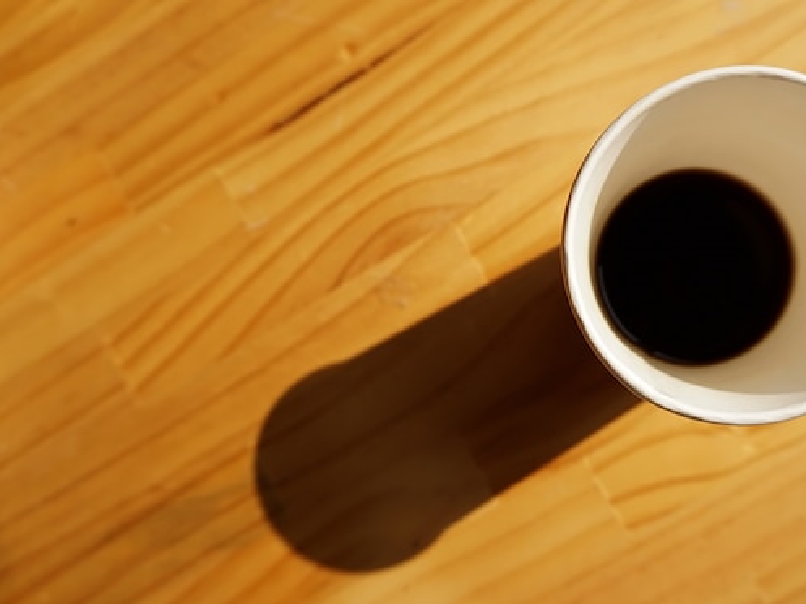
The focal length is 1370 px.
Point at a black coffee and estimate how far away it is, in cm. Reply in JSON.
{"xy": [694, 267], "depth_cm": 37.8}
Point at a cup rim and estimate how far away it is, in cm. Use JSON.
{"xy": [644, 383], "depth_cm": 30.6}
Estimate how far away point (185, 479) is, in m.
0.394
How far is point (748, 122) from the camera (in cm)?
33.6
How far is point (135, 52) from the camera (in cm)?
39.6
